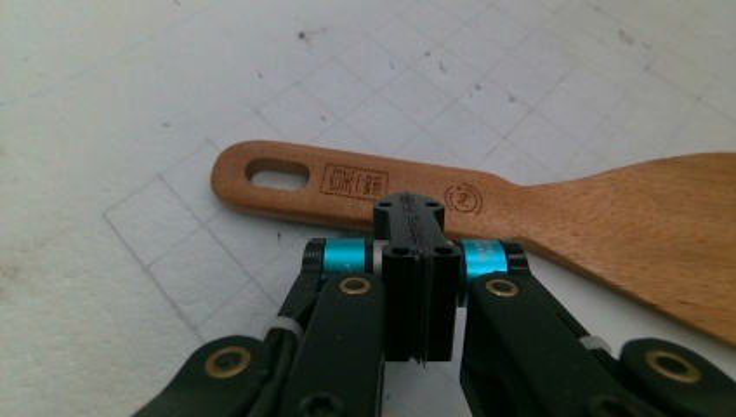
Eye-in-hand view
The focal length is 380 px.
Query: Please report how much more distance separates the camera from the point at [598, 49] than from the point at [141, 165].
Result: 4.3 cm.
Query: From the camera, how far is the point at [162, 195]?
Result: 12.1 cm.
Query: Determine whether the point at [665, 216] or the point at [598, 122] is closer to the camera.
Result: The point at [665, 216].
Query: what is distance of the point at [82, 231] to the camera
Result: 11.3 cm.
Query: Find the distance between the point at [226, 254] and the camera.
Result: 11.4 cm.
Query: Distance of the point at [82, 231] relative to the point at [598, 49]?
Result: 21.2 cm.
